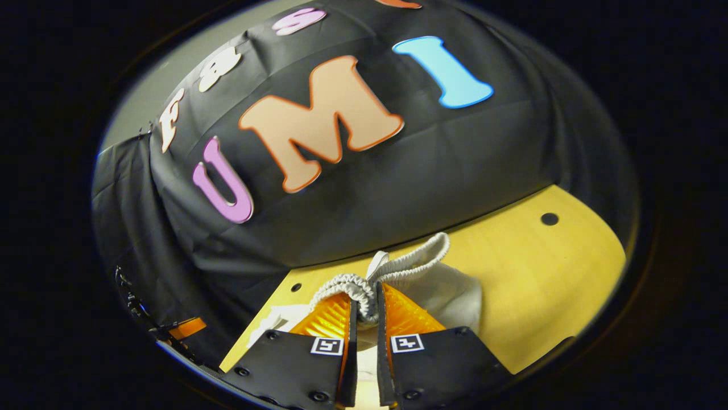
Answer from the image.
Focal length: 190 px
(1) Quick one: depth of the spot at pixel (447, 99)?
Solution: approximately 0.322 metres
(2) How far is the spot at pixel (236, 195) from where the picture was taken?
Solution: approximately 0.452 metres
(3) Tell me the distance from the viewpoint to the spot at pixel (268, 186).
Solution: approximately 0.455 metres
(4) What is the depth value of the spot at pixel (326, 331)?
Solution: approximately 0.073 metres
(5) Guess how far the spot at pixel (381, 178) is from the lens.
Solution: approximately 0.435 metres
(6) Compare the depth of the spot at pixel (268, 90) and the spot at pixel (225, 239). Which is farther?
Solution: the spot at pixel (225, 239)
